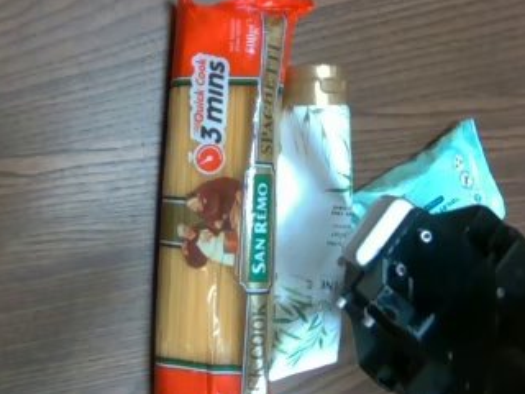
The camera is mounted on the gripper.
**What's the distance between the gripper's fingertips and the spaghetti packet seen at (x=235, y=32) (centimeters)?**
About 27.5 cm from the spaghetti packet seen at (x=235, y=32).

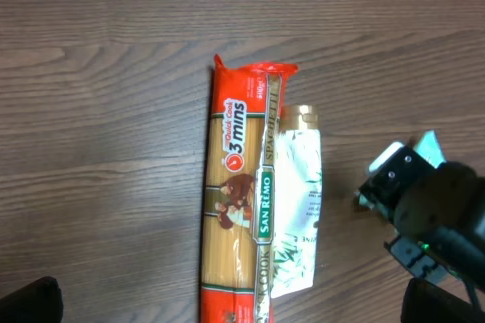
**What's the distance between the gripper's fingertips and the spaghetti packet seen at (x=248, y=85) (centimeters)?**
About 27.4 cm from the spaghetti packet seen at (x=248, y=85).

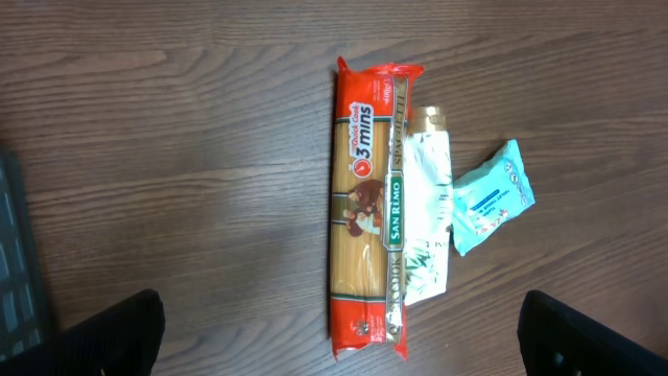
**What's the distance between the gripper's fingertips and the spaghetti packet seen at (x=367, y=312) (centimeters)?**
About 26.1 cm from the spaghetti packet seen at (x=367, y=312).

